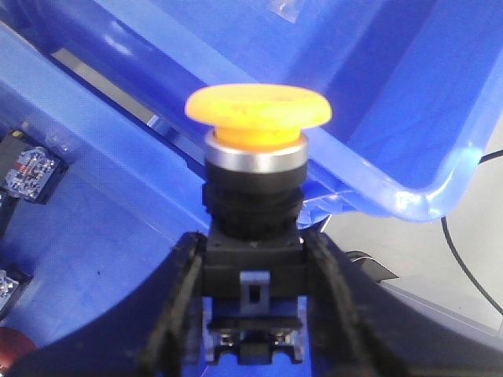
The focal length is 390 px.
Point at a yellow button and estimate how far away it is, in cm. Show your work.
Location: (255, 117)
Edges: (190, 117), (330, 117)
Size in the image = 330 - 190 = 140 px
Physical size ≈ 3.8 cm
Depth = focal length * physical size / size in the image = 390 * 3.8 / 140 = 10.6 cm
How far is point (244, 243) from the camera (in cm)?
11.0
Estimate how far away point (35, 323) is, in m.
0.263
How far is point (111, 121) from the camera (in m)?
0.147
